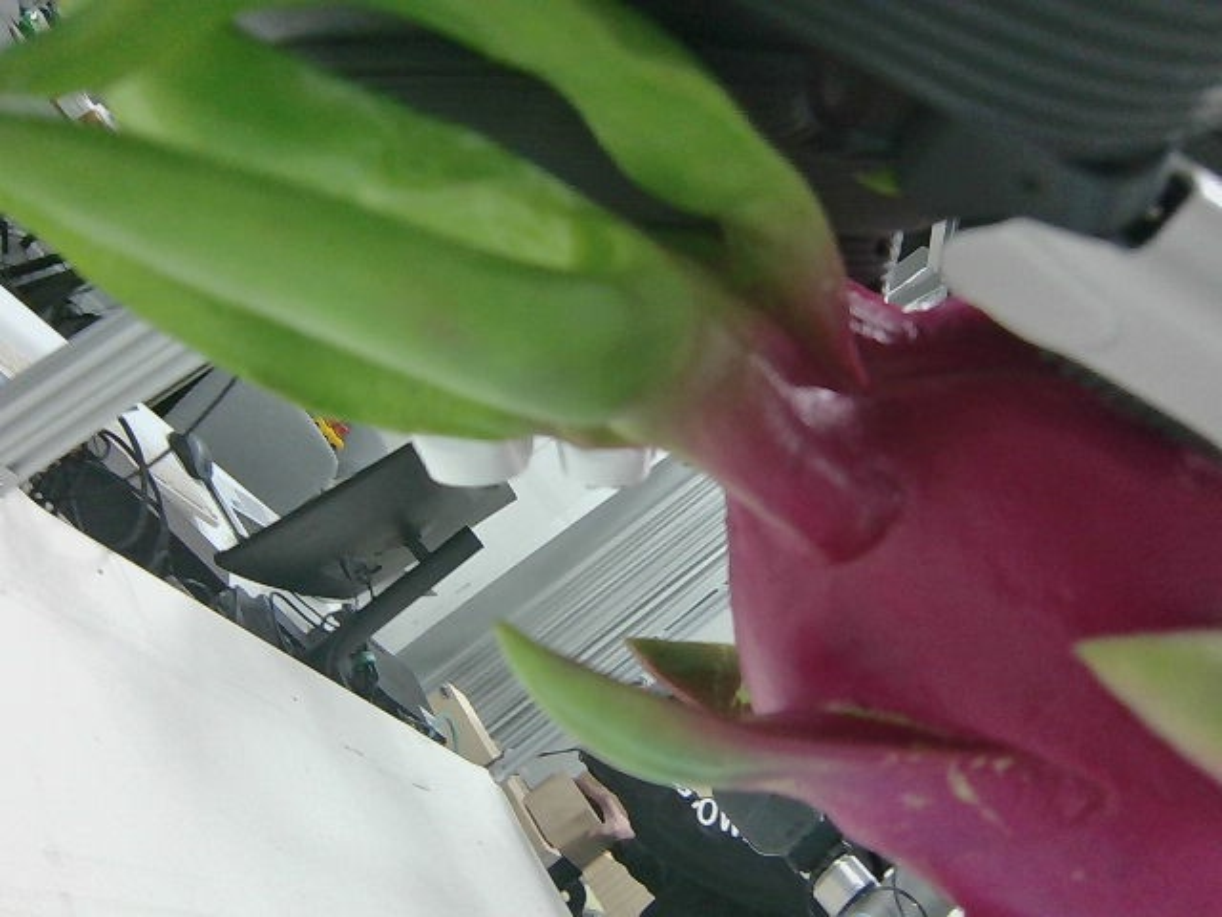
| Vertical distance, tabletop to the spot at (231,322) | 29.7 cm |
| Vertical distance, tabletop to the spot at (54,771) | 0.0 cm |
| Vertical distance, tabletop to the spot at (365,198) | 31.5 cm |
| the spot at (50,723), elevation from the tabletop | 0.0 cm |
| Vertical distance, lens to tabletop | 30.8 cm |
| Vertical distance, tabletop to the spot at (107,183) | 29.6 cm |
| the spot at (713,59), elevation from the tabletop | 35.0 cm |
